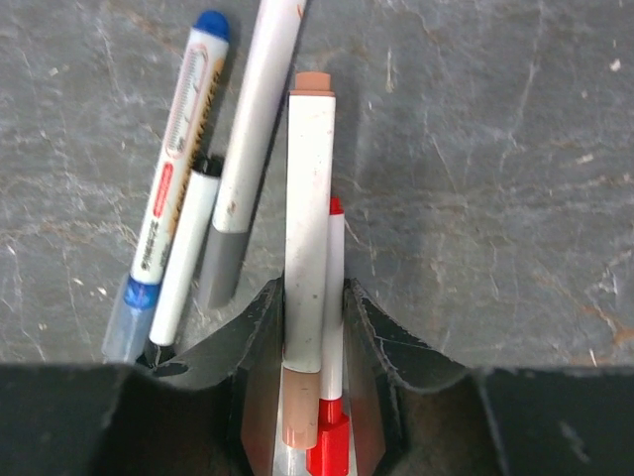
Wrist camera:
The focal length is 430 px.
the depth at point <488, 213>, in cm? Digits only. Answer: 14.0
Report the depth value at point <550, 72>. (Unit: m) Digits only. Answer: 0.127
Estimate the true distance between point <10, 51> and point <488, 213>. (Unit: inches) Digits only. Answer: 6.8
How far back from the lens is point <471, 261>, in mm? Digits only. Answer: 145
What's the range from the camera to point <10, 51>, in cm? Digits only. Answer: 14.9
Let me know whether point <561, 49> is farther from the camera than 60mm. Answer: yes
